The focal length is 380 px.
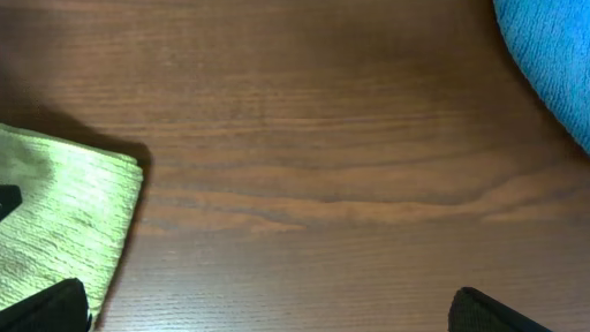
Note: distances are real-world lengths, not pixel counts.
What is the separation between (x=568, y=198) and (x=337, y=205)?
0.596 feet

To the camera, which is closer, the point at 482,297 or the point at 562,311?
the point at 482,297

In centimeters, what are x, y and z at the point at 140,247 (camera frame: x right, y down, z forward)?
(-12.3, 6.5, 28.6)

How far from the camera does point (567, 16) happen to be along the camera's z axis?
12.12 inches

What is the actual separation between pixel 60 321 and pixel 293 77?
0.849 feet

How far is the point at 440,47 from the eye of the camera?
0.32m

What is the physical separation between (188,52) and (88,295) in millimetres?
207

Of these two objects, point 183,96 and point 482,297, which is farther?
point 183,96

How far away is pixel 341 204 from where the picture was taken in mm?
299

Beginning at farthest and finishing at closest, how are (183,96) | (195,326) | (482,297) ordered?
(183,96), (195,326), (482,297)

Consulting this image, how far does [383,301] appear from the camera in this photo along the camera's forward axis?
11.47 inches

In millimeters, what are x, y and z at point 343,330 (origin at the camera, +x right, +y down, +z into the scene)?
(37, 127, 287)

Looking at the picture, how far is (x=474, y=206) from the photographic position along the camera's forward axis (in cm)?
30.3

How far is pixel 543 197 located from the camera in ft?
1.01

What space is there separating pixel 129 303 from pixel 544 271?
0.32 metres

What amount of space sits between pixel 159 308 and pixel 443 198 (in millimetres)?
239

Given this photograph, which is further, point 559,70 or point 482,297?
point 559,70

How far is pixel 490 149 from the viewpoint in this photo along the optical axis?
0.31 m

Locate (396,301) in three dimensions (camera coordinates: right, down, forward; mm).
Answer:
(78, 105, 292)

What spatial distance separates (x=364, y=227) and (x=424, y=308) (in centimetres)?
7.6

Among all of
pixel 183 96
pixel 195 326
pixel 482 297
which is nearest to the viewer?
pixel 482 297

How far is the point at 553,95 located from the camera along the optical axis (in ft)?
1.00

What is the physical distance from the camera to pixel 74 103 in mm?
297
